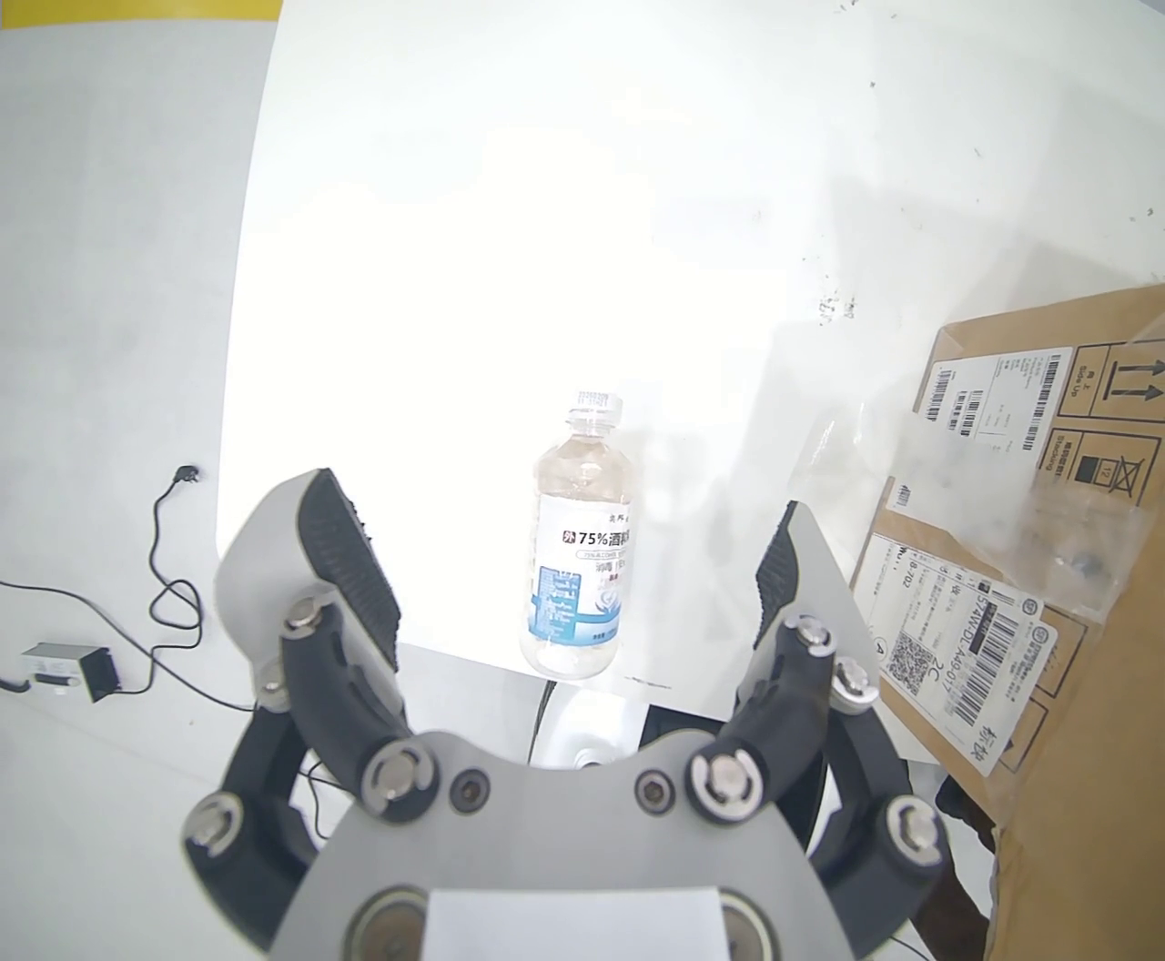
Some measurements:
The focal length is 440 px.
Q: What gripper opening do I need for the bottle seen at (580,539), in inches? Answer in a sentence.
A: The real width of the bottle seen at (580,539) is roughly 2.3 in.
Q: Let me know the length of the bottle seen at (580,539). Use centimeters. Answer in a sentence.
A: From one end to the other, the bottle seen at (580,539) is roughly 18.0 cm.
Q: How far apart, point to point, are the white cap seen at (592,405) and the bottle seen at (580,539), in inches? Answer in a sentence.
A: The vector from the white cap seen at (592,405) to the bottle seen at (580,539) has a length of 3.1 in.
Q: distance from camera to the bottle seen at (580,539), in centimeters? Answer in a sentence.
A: Seen from the camera, the bottle seen at (580,539) lies at a depth of 25.5 cm.
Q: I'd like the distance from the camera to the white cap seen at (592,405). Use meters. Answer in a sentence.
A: The white cap seen at (592,405) sits 0.260 m from the camera.
